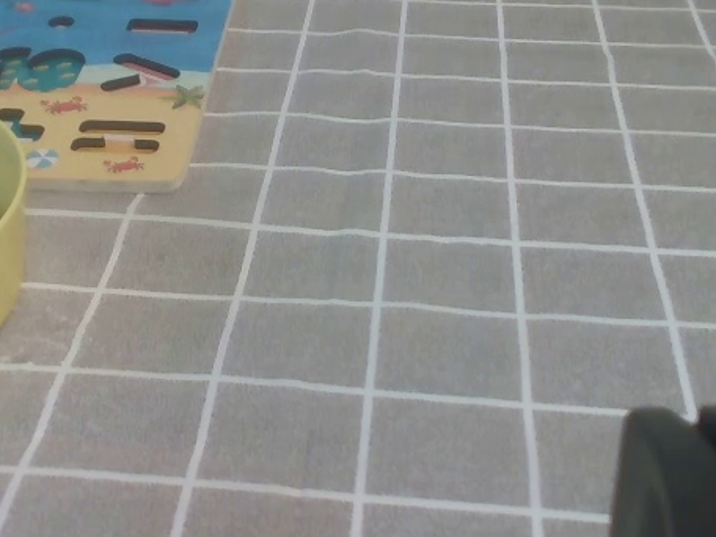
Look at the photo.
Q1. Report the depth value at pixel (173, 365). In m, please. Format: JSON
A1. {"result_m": 0.303}

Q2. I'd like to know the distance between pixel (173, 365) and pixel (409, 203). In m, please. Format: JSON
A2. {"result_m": 0.117}

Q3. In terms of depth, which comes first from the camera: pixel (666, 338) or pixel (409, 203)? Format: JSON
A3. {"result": "pixel (666, 338)"}

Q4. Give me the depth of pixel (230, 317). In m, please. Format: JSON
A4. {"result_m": 0.320}

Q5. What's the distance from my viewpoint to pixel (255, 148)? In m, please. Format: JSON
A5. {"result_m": 0.398}

